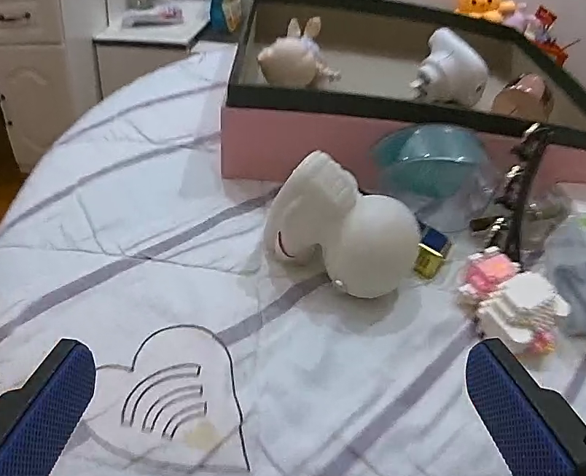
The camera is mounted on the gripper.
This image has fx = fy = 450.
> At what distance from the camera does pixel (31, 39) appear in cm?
96.9
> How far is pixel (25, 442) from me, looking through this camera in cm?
7.0
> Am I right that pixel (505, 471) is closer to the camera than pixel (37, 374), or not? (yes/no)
No
